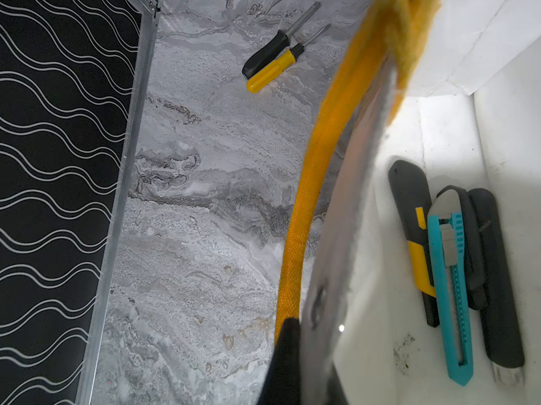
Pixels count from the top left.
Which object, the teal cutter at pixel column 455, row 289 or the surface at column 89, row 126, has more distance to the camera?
surface at column 89, row 126

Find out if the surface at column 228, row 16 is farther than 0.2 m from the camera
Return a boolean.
true

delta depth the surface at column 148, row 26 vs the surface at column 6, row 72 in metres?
0.142

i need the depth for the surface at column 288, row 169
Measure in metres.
0.327

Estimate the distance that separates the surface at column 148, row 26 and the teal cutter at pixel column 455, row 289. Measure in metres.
0.589

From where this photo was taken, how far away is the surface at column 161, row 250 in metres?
0.371

